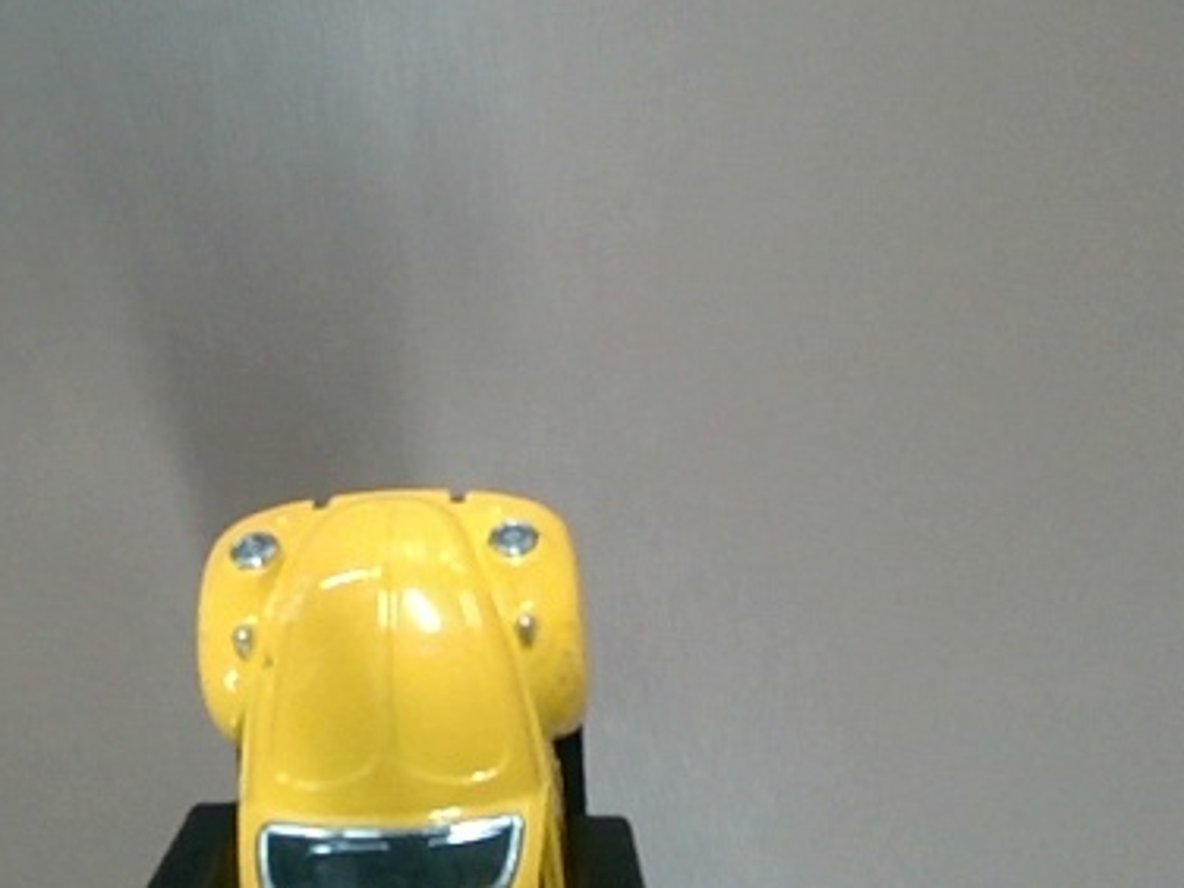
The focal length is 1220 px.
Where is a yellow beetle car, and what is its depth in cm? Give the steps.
Location: (388, 637)
Edges: (237, 848), (562, 848)
Size in the image = 562 - 237 = 325 px
Physical size: about 3.9 cm
Distance from the camera = focal length * physical size / size in the image = 1220 * 3.9 / 325 = 14.6 cm
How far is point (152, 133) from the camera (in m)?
0.262
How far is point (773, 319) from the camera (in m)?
0.275
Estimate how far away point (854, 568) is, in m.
0.282
